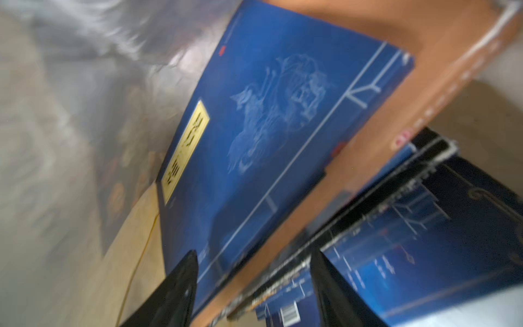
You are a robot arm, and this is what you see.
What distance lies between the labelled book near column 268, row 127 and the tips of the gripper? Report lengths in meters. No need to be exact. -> 0.07 m
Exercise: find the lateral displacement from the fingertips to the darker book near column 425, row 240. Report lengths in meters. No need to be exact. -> Right 0.10 m
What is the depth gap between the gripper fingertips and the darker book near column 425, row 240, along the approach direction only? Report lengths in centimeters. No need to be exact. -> 2 cm
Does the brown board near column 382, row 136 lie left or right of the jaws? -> Right
